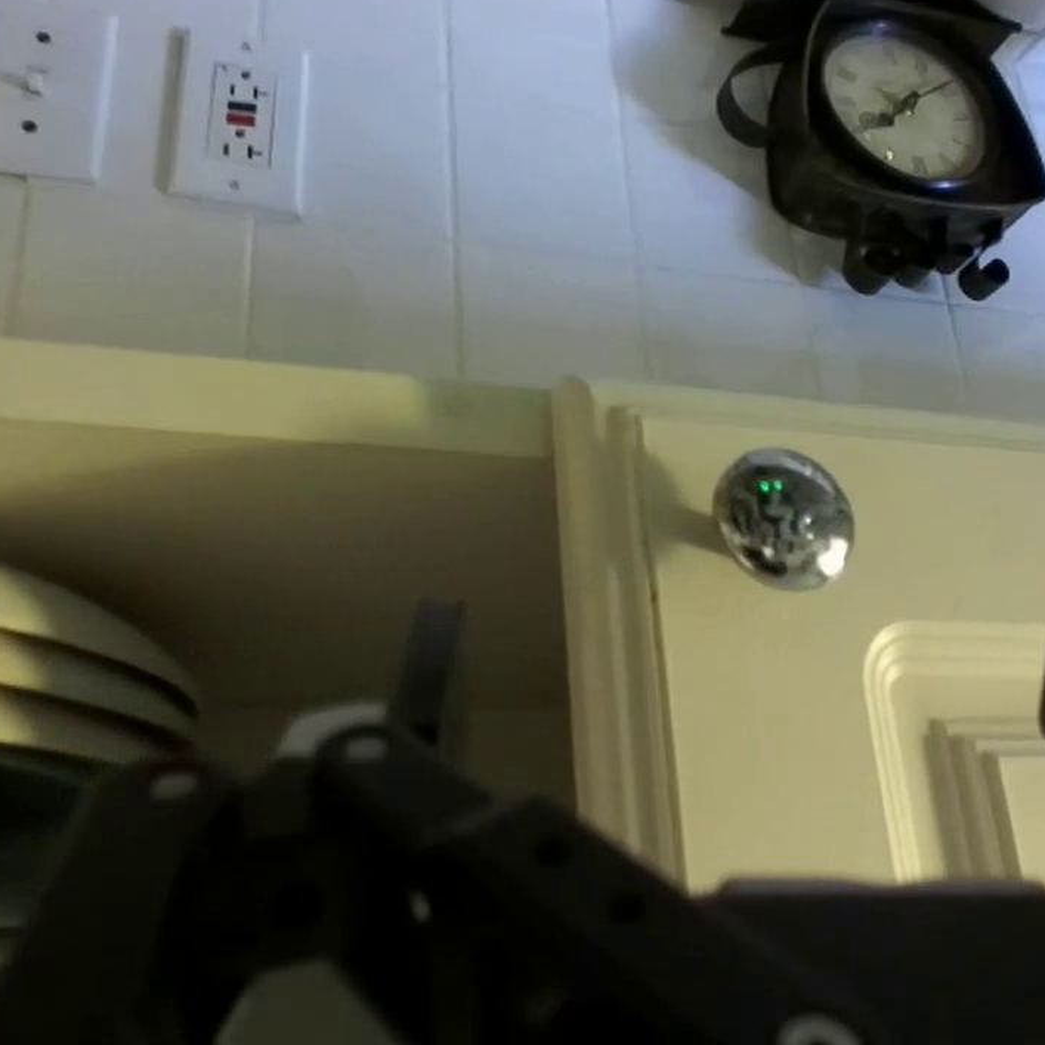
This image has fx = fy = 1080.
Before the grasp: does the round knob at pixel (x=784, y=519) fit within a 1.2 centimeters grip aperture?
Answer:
Nope
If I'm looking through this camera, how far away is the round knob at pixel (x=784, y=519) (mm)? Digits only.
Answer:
217
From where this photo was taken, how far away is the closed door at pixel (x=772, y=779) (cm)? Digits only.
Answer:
21.0
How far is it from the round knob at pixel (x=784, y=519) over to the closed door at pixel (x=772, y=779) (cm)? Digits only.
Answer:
5.1
